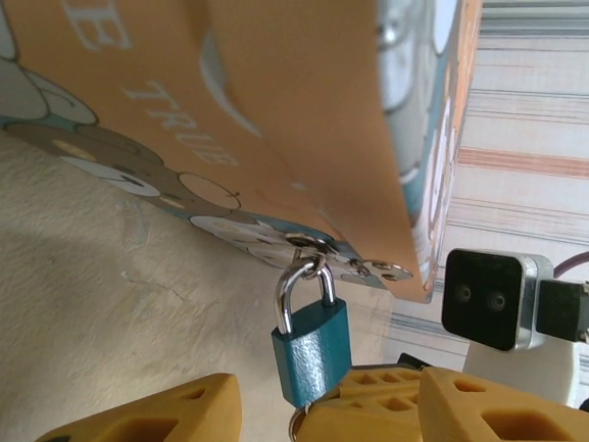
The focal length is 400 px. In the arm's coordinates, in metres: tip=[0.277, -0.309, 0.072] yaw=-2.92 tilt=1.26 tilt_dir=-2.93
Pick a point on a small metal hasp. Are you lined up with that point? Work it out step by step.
Small metal hasp: at (318, 246)
Where the gripper would land if lowered vertically: (129, 342)
Gap right in the image ~ 0.028 m
Gap up in the image ~ 0.023 m
Image right, in the arm's axes = (cos(yaw), sin(yaw)) = (cos(-2.92), sin(-2.92)) = (-0.976, -0.220)
Image up, in the arm's axes = (-sin(yaw), cos(yaw)) = (0.220, -0.976)
Move = gap right * image right + gap up * image up = 0.028 * (-0.976, -0.220) + 0.023 * (0.220, -0.976) = (-0.022, -0.029) m
Goal = tip + move = (0.277, -0.309) + (-0.022, -0.029) = (0.255, -0.338) m
Length of the move = sqrt((-0.022)**2 + (-0.029)**2) = 0.036 m
Lined up (within 0.02 m)? 0.036 >= 0.02, so no
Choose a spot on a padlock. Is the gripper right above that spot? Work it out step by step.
Padlock: at (311, 352)
Where the gripper would land if lowered vertically: (129, 342)
Gap right in the image ~ 0.016 m
Gap up in the image ~ -0.004 m
Image right, in the arm's axes = (cos(yaw), sin(yaw)) = (cos(-2.92), sin(-2.92)) = (-0.976, -0.220)
Image up, in the arm's axes = (-sin(yaw), cos(yaw)) = (0.220, -0.976)
Move = gap right * image right + gap up * image up = 0.016 * (-0.976, -0.220) + (-0.004) * (0.220, -0.976) = (-0.016, 0.000) m
Goal = tip + move = (0.277, -0.309) + (-0.016, 0.000) = (0.261, -0.309) m
Length of the move = sqrt((-0.016)**2 + 0.000**2) = 0.016 m
Lined up (within 0.02 m)? 0.016 < 0.02, so yes
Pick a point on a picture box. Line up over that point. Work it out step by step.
Picture box: at (256, 113)
Where the gripper would land if lowered vertically: (129, 342)
Gap right in the image ~ -0.019 m, after correcting for the viewing angle (in raw pixels, the point is right of the landing spot)
Gap up in the image ~ 0.066 m
Image right, in the arm's axes = (cos(yaw), sin(yaw)) = (cos(-2.92), sin(-2.92)) = (-0.976, -0.220)
Image up, in the arm's axes = (-sin(yaw), cos(yaw)) = (0.220, -0.976)
Move = gap right * image right + gap up * image up = -0.019 * (-0.976, -0.220) + 0.066 * (0.220, -0.976) = (0.033, -0.060) m
Goal = tip + move = (0.277, -0.309) + (0.033, -0.060) = (0.310, -0.369) m
Length of the move = sqrt(0.033**2 + (-0.060)**2) = 0.068 m
Lined up already (within 0.02 m)? 0.068 >= 0.02, so no
